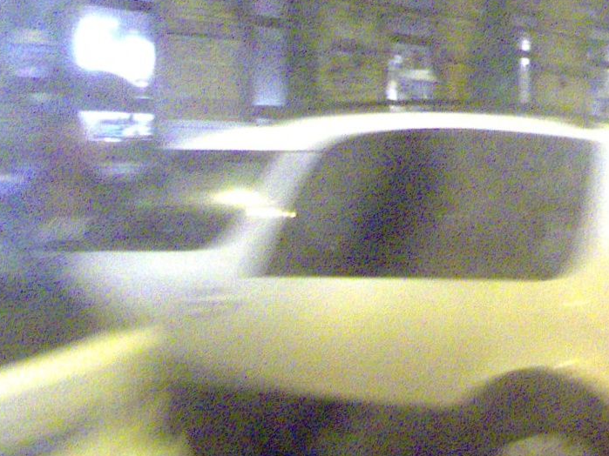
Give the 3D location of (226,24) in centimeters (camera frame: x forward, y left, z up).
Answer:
(1233, 106, 275)

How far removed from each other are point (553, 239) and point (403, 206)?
63cm

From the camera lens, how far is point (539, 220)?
3.01 metres

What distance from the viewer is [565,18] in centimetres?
1555

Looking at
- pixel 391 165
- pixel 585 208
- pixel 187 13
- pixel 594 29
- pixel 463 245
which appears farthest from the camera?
pixel 594 29

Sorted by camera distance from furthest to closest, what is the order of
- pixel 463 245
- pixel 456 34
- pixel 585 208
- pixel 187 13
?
1. pixel 456 34
2. pixel 187 13
3. pixel 463 245
4. pixel 585 208

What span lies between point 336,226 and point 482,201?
0.61 metres

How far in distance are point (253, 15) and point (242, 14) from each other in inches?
6.6

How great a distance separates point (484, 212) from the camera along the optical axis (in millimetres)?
3146

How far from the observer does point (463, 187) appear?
3.18 m

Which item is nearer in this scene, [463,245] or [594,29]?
[463,245]

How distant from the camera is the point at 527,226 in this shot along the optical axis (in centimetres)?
305

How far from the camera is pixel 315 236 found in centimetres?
340

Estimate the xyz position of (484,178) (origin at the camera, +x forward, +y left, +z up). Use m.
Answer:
(3.20, -0.68, 0.18)

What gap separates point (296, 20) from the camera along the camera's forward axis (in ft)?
31.2

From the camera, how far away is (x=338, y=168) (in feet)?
11.5

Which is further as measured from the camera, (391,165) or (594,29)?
(594,29)

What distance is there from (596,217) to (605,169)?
179mm

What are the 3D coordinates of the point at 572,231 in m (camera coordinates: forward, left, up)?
(2.93, -0.93, -0.02)

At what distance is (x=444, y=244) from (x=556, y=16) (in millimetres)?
13514

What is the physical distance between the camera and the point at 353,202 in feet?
11.3

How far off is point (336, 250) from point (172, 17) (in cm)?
914

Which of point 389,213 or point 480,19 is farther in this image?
point 480,19
